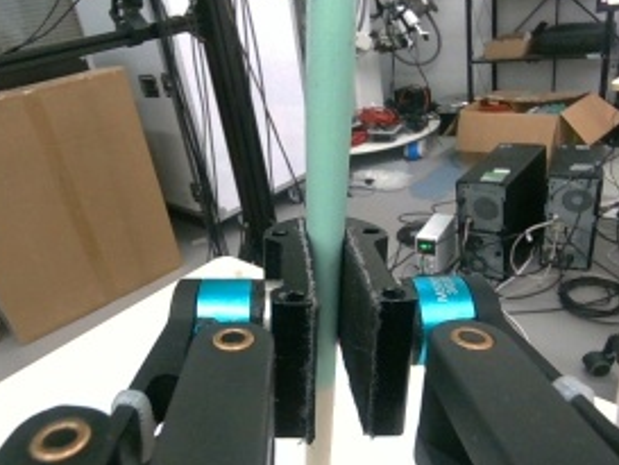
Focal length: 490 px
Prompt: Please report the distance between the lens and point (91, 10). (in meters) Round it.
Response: 2.19

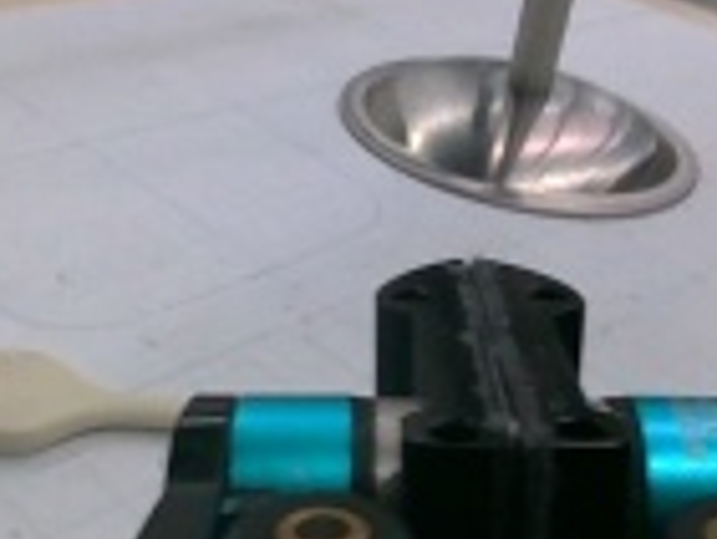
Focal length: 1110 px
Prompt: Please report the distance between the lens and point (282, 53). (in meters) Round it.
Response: 0.50

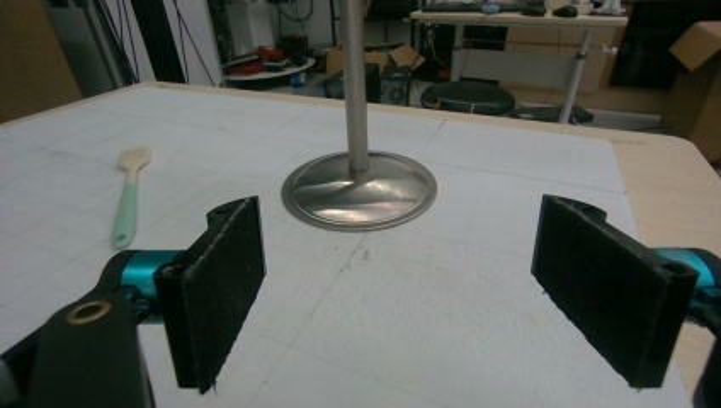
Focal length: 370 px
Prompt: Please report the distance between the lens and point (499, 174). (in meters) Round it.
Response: 0.37

